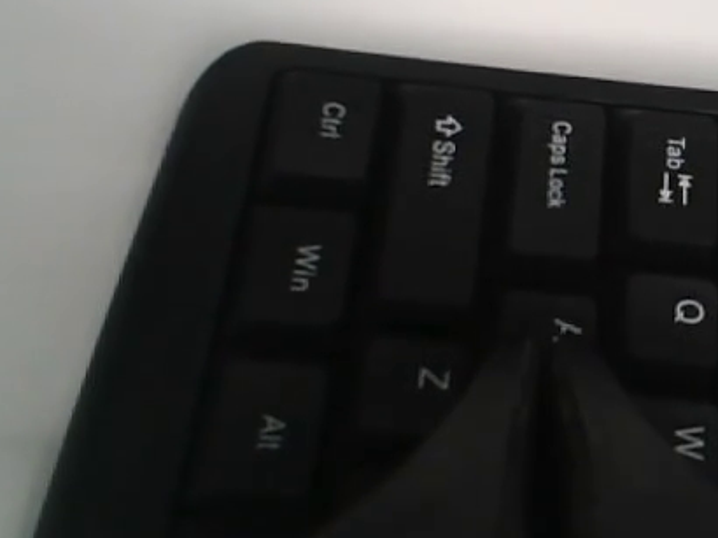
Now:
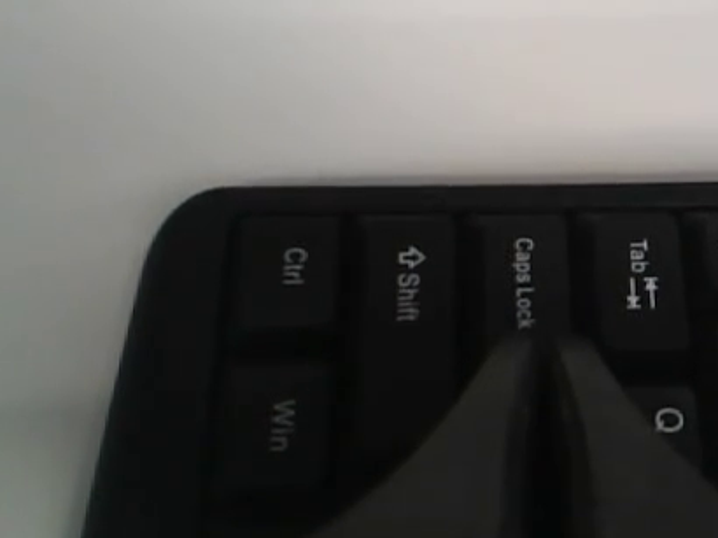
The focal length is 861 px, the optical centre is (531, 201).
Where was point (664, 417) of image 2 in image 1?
[685, 309]
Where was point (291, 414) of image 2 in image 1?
[315, 259]
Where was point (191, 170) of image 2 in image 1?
[237, 33]
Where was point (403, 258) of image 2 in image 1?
[440, 126]
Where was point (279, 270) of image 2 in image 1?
[317, 122]
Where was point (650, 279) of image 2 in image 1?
[684, 177]
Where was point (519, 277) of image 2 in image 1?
[554, 158]
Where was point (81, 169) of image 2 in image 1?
[129, 17]
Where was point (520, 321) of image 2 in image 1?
[551, 200]
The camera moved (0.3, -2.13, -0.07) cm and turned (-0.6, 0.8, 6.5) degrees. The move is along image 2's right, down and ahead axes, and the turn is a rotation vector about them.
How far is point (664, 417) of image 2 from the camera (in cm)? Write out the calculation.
In image 1: (685, 309)
Lens distortion: small
Corrected for the turn = (685, 309) rotated by (0.6, -0.8, -6.5) degrees = (683, 282)
Shift in y = 282 − 417 = -135 px
Pixels from centre = 282 − 201 = 81 px
Depth = (focal length × move down − pixels from centre × move ahead) ÷ shift = (861 × (-2.13) − 81 × (-0.07)) ÷ (-135) = (-1833.93 − (-5.67)) ÷ (-135) = -1828.26 ÷ (-135) = 13.5 cm
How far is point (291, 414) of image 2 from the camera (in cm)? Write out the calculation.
In image 1: (315, 259)
Lens distortion: small
Corrected for the turn = (315, 259) rotated by (0.6, -0.8, -6.5) degrees = (310, 275)
Shift in y = 275 − 414 = -139 px
Pixels from centre = 275 − 201 = 74 px
Depth = (focal length × move down − pixels from centre × move ahead) ÷ shift = (861 × (-2.13) − 74 × (-0.07)) ÷ (-139) = (-1833.93 − (-5.18)) ÷ (-139) = -1828.75 ÷ (-139) = 13.2 cm
